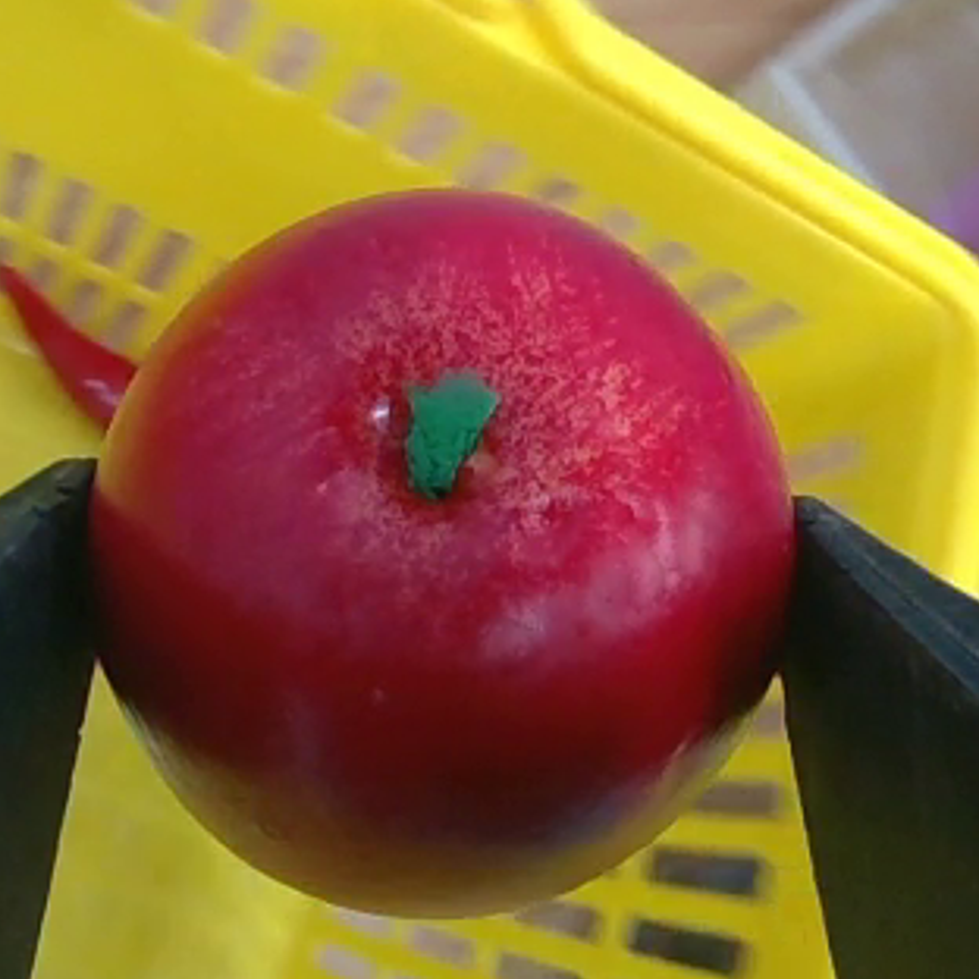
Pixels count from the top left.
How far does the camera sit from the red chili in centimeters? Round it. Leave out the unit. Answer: 40
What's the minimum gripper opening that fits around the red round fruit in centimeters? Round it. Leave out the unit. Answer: 7
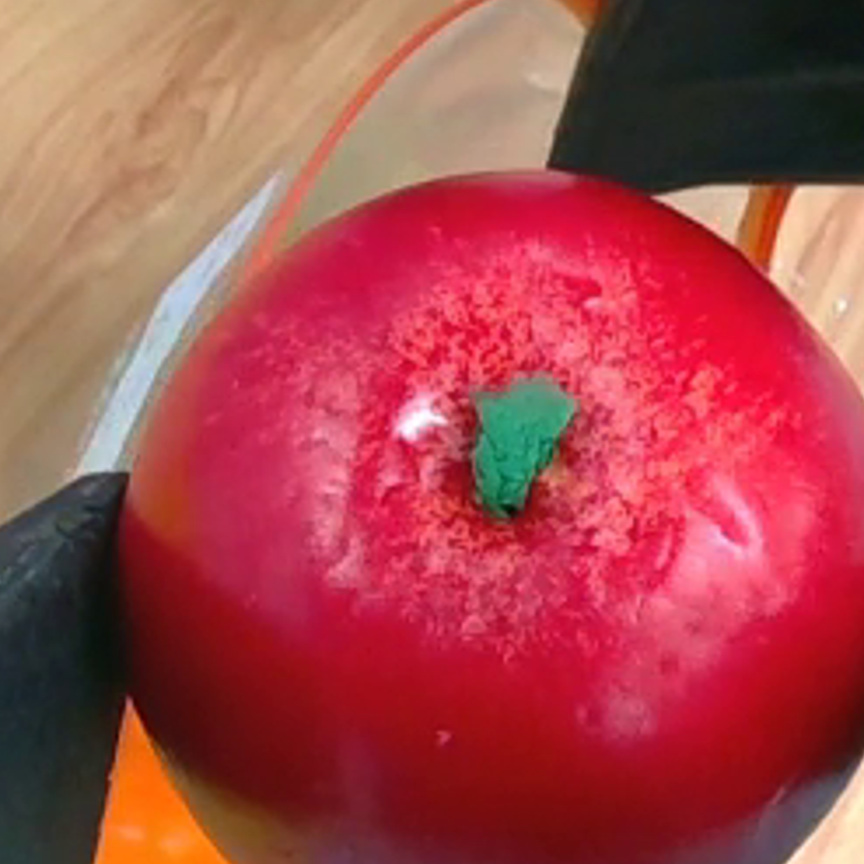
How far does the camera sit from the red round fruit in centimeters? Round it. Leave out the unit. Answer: 11
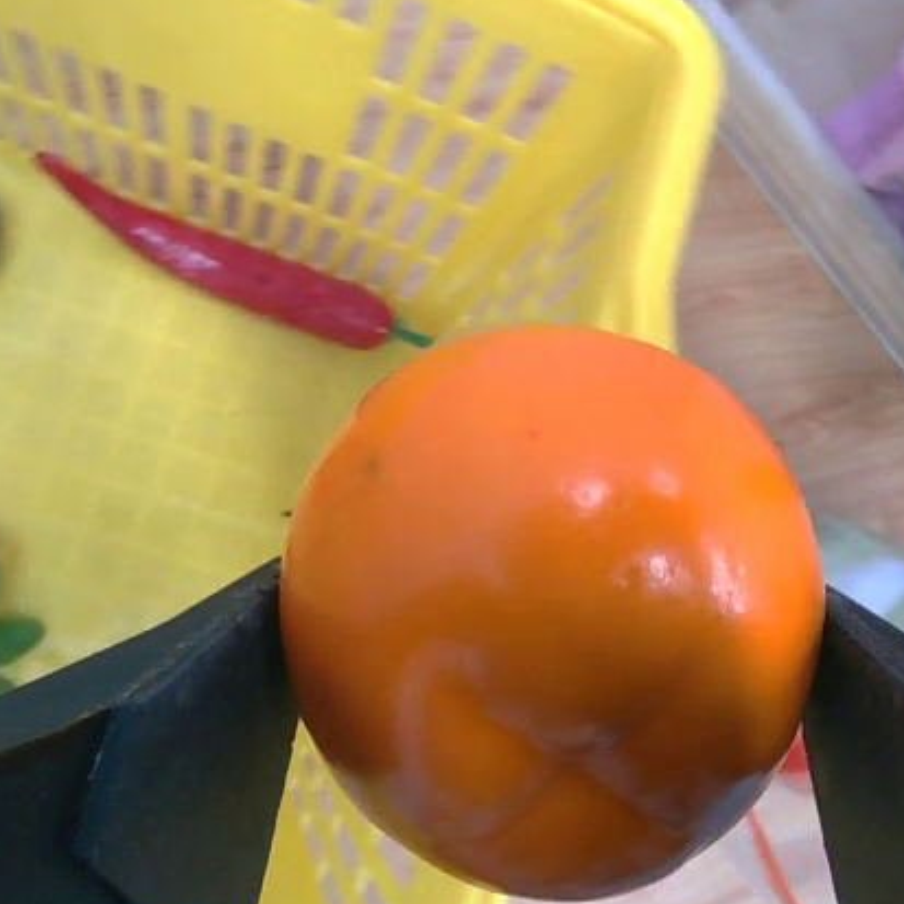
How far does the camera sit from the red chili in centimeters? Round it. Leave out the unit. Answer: 40
